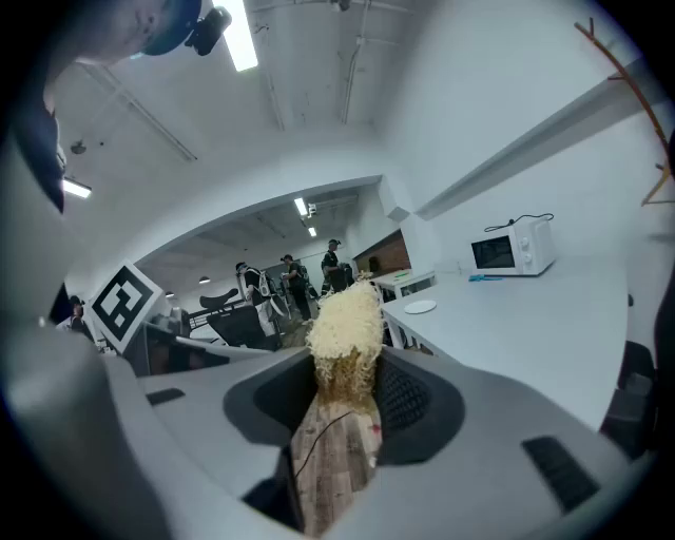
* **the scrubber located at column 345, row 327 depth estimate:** 0.1 m
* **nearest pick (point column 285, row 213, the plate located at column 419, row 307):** The plate located at column 419, row 307
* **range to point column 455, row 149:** 1.0 m
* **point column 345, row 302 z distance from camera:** 0.1 m
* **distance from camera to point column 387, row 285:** 1.7 m
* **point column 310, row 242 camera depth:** 6.0 m
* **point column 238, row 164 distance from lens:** 1.8 m
